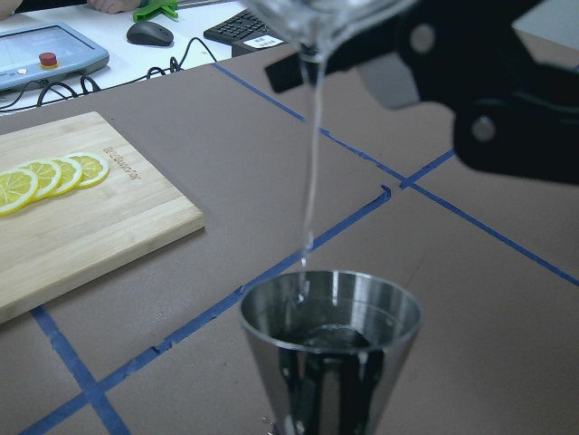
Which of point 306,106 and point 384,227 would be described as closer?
point 384,227

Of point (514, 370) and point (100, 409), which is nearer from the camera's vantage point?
point (100, 409)

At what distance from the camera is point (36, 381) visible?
28.9 centimetres

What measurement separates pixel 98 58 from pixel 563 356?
90.0 centimetres

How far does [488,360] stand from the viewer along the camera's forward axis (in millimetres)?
341

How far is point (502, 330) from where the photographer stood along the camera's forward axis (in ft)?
1.20

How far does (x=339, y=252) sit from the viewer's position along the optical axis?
41.3 centimetres

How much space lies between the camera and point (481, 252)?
17.11 inches

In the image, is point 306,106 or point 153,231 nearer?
point 153,231

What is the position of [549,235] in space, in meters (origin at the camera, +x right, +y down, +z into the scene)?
(0.289, 0.017, 0.468)

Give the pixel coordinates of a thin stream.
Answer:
(313, 163)

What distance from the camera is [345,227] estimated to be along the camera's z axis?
44.1 cm

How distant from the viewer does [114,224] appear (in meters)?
0.39

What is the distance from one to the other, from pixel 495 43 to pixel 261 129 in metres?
0.49

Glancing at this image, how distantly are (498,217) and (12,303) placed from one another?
483 millimetres

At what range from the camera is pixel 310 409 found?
0.352 ft

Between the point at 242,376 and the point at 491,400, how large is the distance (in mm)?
187

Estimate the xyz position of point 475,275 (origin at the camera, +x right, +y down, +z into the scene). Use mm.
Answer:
(180, 54, 410)

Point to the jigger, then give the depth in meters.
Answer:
(329, 363), 0.099 meters
